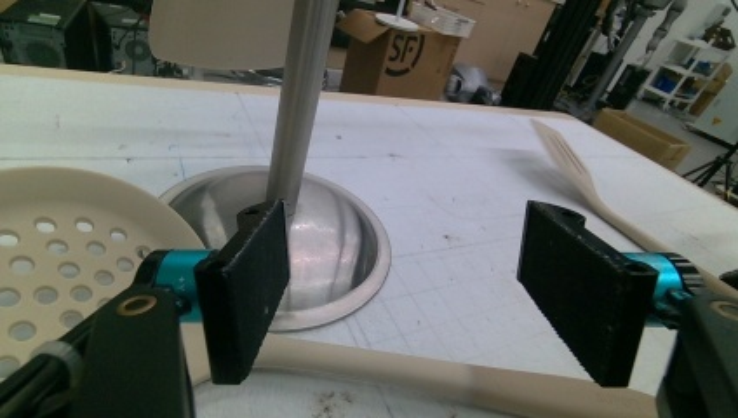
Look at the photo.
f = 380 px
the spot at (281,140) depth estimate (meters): 0.20
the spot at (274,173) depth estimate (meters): 0.21
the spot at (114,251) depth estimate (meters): 0.16
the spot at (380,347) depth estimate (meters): 0.19
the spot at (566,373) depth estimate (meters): 0.21
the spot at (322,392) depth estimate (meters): 0.16
